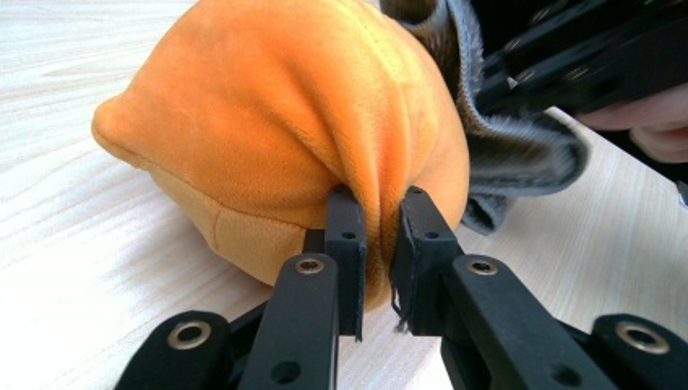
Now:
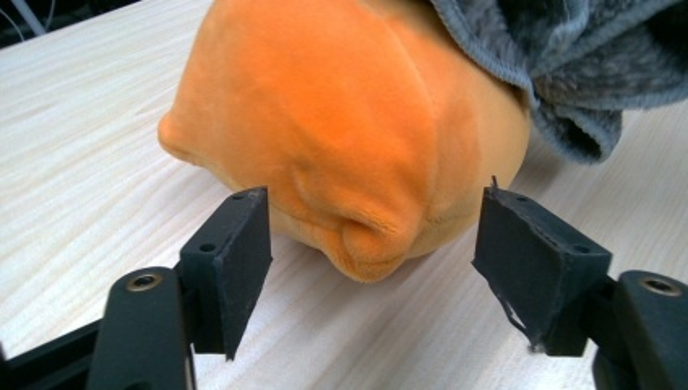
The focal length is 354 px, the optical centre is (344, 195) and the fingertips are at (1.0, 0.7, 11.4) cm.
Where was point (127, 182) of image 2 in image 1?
[17, 152]
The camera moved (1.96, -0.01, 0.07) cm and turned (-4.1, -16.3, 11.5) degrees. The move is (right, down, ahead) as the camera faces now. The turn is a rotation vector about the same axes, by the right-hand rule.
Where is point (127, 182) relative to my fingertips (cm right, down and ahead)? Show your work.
Match in image 1: (17, 152)
Lens distortion: small
Corrected for the turn = (17, 152) rotated by (4.1, 16.3, -11.5) degrees = (163, 182)
Disparity in x = 163 − 127 = 36 px
Pixels from centre = 163 − 344 = -181 px
Depth = (focal length × move right − pixels from centre × move ahead) ÷ disparity = (354 × 1.96 − (-181) × 0.07) ÷ 36 = (693.84 − (-12.67)) ÷ 36 = 706.51 ÷ 36 = 19.6 cm
Right of the camera = (x − centre x) × depth ÷ focal length = (127 − 344) × 19.6 ÷ 354 = -12.0 cm
Down from the camera = (y − centre y) × depth ÷ focal length = (182 − 195) × 19.6 ÷ 354 = -0.7 cm
Offset = (right, down, depth) − fingertips = (-12.0, -0.7, 19.6) − (1.0, 0.7, 11.4) = (-13.0, -1.4, 8.2) cm
Between the fingers? no
